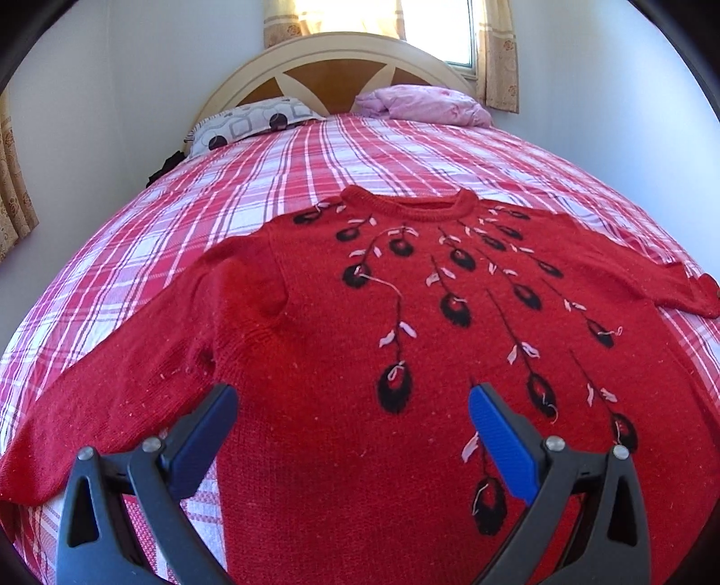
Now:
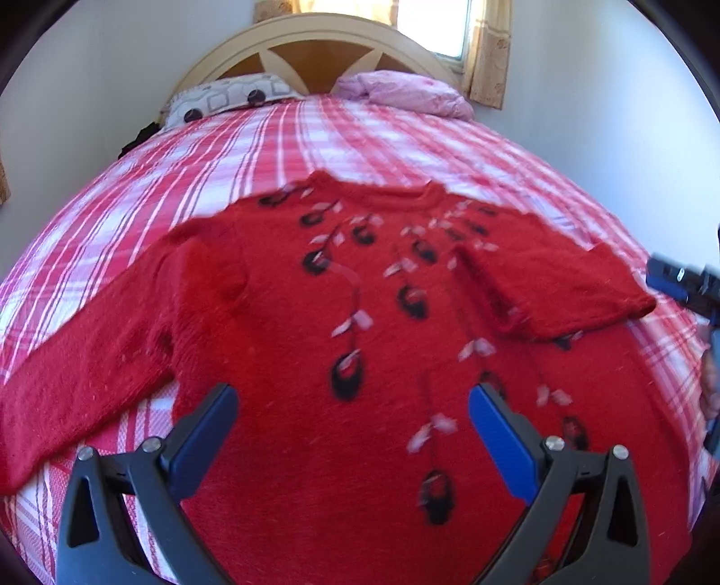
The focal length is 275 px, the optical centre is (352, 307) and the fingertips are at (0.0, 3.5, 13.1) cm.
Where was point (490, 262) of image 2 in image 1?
[527, 266]
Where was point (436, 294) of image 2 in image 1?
[478, 302]
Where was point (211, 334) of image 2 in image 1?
[252, 351]
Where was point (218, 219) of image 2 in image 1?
[253, 239]
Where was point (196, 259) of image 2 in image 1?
[234, 278]
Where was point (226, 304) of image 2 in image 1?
[267, 321]
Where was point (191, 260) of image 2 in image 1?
[230, 279]
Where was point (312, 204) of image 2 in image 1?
[346, 220]
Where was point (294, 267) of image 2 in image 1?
[334, 282]
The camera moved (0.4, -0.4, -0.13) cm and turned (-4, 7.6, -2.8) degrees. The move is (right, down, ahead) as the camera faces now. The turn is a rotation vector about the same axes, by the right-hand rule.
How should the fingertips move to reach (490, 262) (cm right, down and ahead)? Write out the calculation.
Match in image 1: (527, 266)
Lens distortion: too large to triangulate
Depth ≈ 20.8 cm
Right of the camera ≈ 11.6 cm
Down from the camera ≈ -3.8 cm
Offset = (right, down, depth) - fingertips = (11.6, -3.8, 20.8) - (0.0, 3.5, 13.1) = (11.6, -7.3, 7.7) cm
Between the fingers? no
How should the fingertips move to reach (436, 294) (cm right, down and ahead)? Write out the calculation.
Match in image 1: (478, 302)
Lens distortion: small
Corrected for the turn = (478, 302) rotated by (4, -7.6, 2.8) degrees = (437, 288)
Disparity in y = 288 - 294 = -6 px, too small to triangulate
Depth ≈ 19.3 cm
Right of the camera ≈ 6.1 cm
Down from the camera ≈ -0.9 cm
Offset = (right, down, depth) - fingertips = (6.1, -0.9, 19.3) - (0.0, 3.5, 13.1) = (6.1, -4.4, 6.2) cm
Between the fingers? no
